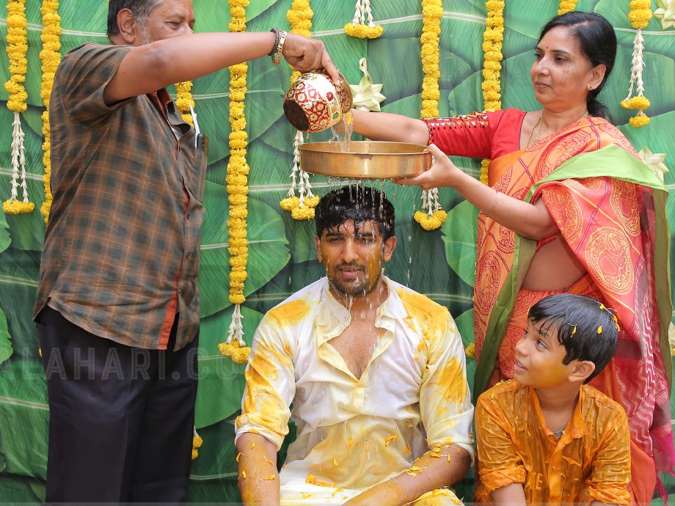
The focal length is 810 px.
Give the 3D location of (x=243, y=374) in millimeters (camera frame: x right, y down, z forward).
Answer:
(-382, 493, 3308)

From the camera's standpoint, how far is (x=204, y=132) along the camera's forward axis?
3.19 metres

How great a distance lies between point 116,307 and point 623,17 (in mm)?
2114

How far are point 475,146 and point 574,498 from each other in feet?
4.13

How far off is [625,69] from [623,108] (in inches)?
5.8

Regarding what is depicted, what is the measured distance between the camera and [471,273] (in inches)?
125

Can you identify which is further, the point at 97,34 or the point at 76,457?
the point at 97,34

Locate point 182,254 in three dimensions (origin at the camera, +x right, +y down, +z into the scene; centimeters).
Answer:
(-51, 1, 267)

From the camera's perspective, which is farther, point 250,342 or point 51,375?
point 250,342

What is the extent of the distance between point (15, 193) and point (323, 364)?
1462 mm

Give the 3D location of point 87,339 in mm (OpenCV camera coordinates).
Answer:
(-768, 267, 2513)

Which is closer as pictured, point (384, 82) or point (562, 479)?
point (562, 479)

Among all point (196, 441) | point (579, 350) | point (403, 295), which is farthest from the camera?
point (196, 441)

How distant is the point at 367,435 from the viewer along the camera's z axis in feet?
8.71

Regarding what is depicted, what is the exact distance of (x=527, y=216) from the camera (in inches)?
101

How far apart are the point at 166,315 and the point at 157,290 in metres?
0.10

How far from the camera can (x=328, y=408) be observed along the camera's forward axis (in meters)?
2.66

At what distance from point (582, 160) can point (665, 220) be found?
15.3 inches

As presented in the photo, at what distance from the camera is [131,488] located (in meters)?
2.89

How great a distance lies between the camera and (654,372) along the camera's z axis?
2728 mm

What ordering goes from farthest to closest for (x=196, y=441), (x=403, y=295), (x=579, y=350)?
(x=196, y=441)
(x=403, y=295)
(x=579, y=350)

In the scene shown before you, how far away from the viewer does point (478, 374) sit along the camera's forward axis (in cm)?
283

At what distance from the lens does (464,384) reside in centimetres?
262
